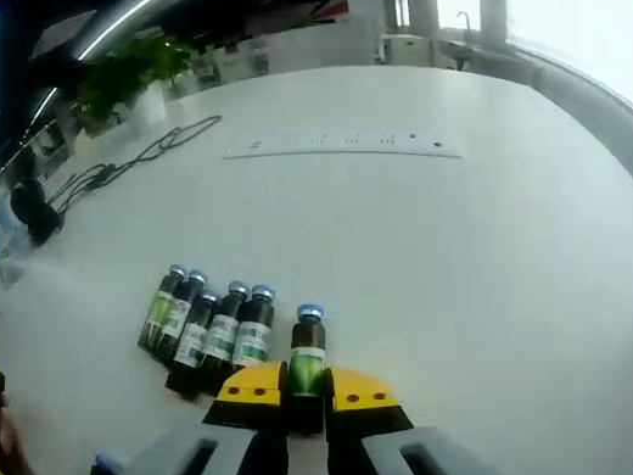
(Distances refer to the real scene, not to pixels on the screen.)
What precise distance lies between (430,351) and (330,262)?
88 mm

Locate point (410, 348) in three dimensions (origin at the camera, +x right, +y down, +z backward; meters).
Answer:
(0.052, 0.061, -0.125)

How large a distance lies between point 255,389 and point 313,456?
0.188 ft

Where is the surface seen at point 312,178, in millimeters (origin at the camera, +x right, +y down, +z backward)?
(-4, -58, -251)

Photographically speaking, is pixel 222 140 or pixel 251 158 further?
pixel 222 140

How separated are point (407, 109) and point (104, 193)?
55.6cm

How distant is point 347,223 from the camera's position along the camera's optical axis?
200 mm

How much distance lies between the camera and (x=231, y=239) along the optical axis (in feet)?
0.680

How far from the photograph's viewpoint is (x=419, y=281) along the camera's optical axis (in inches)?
6.05

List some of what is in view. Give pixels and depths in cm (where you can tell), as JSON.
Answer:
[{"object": "black cable", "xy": [143, 154]}, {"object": "white table", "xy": [496, 258], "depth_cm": 15.3}, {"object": "long flat strip", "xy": [337, 147], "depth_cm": 28.7}, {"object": "green plant", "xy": [130, 70], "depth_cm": 42.6}, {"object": "dark medicine bottle", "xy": [306, 365], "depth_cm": 10.6}]

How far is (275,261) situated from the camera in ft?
0.603

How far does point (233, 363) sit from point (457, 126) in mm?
377

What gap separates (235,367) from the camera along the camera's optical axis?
0.381 ft

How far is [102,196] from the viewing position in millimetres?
346

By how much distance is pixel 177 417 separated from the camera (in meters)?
0.109

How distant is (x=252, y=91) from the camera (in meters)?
0.592

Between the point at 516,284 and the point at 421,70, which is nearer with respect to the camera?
the point at 516,284
